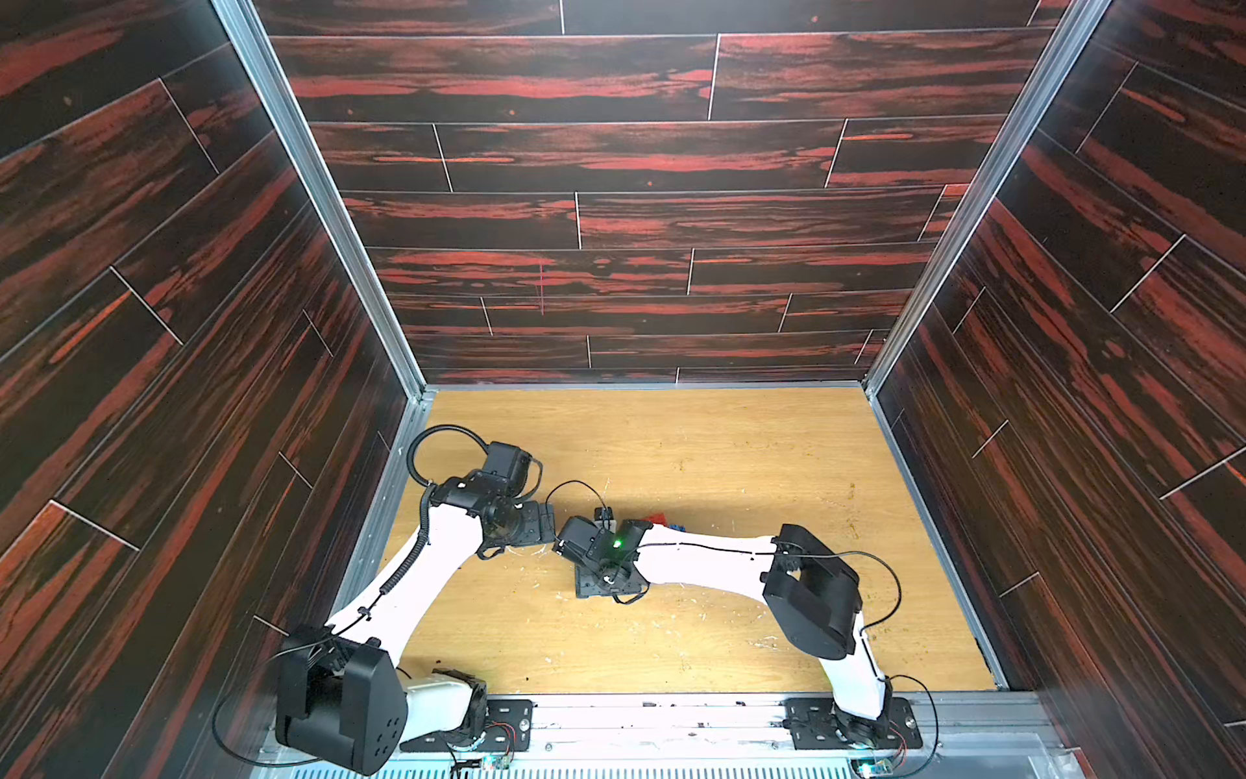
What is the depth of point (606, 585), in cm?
63.7
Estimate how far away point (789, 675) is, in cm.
80.2
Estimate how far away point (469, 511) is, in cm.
55.8
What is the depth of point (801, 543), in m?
0.512
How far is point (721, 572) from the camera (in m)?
0.534
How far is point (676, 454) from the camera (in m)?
1.106
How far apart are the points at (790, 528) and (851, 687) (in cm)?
24.2
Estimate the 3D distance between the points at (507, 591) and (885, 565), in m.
0.659
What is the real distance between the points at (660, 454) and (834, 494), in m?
0.383
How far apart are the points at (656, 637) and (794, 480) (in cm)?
45.5
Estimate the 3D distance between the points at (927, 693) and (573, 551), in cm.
57.5
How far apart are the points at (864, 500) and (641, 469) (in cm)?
48.2
